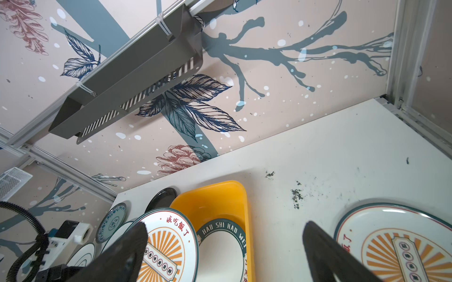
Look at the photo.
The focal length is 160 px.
- The top plate at <396, 238> left of the gripper?
- Nope.
- The orange sunburst at <379, 256> left of the gripper?
- Nope.
- Project the fingertip-to-top plate at <396, 238> vector onto the approach axis: how long is it? In cm, please.
- 10.9cm.
- Report the top plate at <396, 238>'s offset above or below the gripper's aim line in the gripper's own frame. In cm, please.
- Down 17.1cm.
